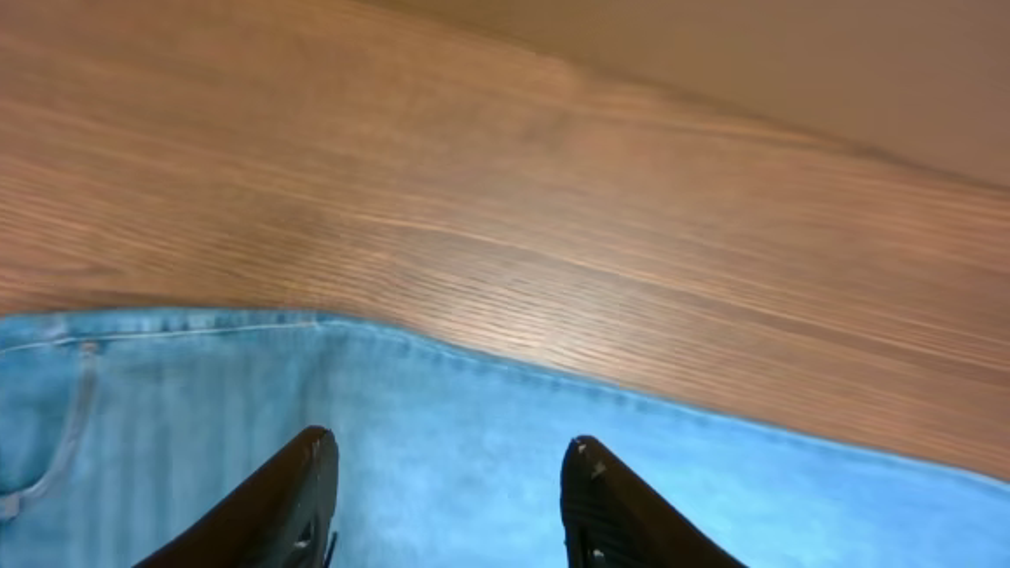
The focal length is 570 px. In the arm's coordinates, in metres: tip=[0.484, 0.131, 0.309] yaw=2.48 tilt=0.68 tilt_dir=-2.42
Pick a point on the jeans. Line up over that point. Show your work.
Jeans: pixel (86, 420)
Going straight down, the gripper lands at: (385, 393)
Gap right in the image ≈ -0.195 m
Gap up in the image ≈ -0.020 m
Image right, in the arm's axes = (cos(yaw), sin(yaw)) = (cos(2.48), sin(2.48)) = (-0.789, 0.614)
Image up, in the arm's axes = (-sin(yaw), cos(yaw)) = (-0.614, -0.789)
Move = gap right * image right + gap up * image up = -0.195 * (-0.789, 0.614) + (-0.020) * (-0.614, -0.789) = (0.166, -0.104) m
Target = tip + move = (0.484, 0.131) + (0.166, -0.104) = (0.650, 0.027) m
Distance to move = sqrt(0.166^2 + (-0.104)^2) = 0.196 m
Lined up before moving (within 0.02 m)? 0.196 >= 0.02, so no
